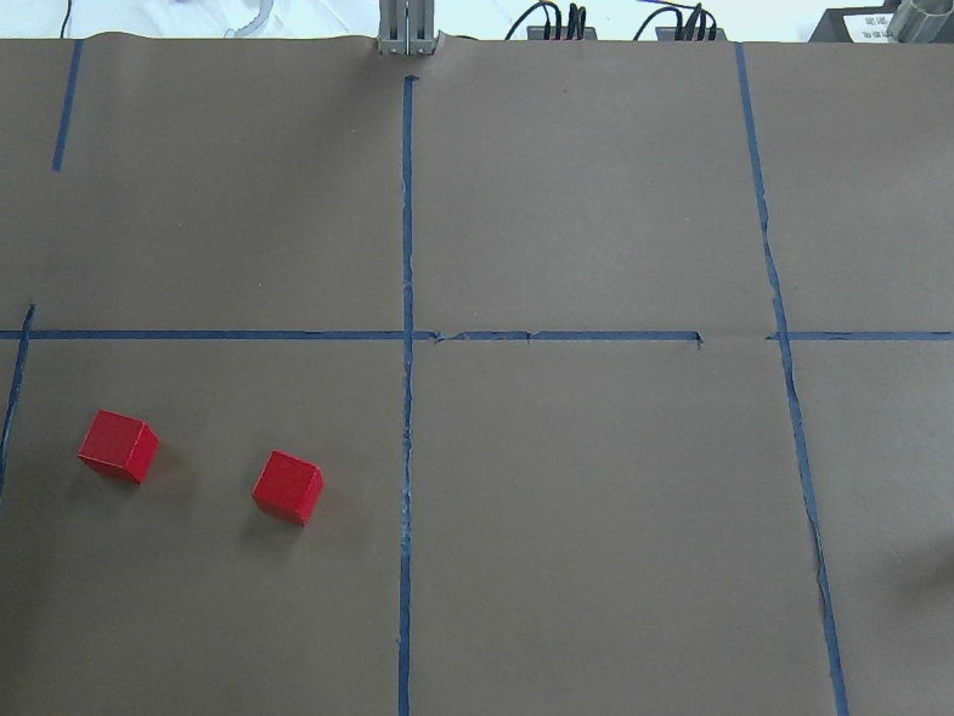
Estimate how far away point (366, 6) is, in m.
1.199
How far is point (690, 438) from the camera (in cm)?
85.7
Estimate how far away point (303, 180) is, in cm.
97.2
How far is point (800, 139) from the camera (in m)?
0.988
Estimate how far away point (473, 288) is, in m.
0.926
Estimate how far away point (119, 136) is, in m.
0.982
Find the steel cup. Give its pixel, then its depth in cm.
(913, 21), 107.4 cm
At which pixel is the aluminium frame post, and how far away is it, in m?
(406, 27), 0.989 m
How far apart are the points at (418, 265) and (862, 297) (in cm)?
48.3
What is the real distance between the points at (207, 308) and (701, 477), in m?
0.544
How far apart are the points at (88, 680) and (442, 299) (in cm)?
51.1
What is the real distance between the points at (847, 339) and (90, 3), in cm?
109.2
